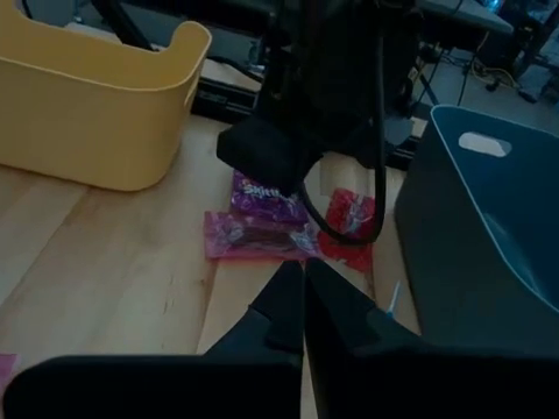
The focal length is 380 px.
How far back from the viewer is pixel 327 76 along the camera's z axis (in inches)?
8.64

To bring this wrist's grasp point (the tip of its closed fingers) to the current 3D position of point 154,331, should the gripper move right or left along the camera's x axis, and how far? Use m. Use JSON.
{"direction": "left", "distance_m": 0.093}

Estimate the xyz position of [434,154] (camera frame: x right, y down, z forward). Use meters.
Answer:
(0.141, -0.050, 0.352)

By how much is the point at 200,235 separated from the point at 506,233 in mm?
368

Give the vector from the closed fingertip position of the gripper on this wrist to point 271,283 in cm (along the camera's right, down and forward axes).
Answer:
(-0.6, -0.1, -2.0)

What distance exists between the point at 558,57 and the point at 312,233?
467.3 centimetres

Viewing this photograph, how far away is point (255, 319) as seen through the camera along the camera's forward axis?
7.0 cm

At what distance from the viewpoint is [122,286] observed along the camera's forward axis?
0.924ft

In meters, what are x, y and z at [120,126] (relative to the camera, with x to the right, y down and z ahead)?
(-0.125, -0.065, 0.289)

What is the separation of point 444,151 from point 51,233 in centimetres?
33.7

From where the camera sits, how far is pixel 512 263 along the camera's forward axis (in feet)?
1.421

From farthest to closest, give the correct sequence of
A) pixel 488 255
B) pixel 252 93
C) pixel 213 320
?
1. pixel 252 93
2. pixel 213 320
3. pixel 488 255

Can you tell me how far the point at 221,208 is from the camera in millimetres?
374

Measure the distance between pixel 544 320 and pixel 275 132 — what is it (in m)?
0.206

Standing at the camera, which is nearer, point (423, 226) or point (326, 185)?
point (423, 226)

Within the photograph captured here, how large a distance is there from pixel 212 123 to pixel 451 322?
0.348 meters

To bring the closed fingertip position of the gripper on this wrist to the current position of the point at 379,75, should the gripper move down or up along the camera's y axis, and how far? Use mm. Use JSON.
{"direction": "up", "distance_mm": 95}

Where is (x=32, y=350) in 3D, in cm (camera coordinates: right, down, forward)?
(-15.8, 9.0, 23.0)

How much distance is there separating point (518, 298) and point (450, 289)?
6.9cm

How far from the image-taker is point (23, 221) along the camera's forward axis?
11.74 inches

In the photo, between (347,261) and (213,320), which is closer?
(213,320)

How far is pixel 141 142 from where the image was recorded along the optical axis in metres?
0.307

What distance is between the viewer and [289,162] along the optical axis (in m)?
0.275

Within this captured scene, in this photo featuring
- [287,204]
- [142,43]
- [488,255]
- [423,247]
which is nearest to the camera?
[488,255]

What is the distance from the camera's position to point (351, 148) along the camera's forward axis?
10.91 inches

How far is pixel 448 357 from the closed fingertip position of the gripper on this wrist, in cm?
7.4
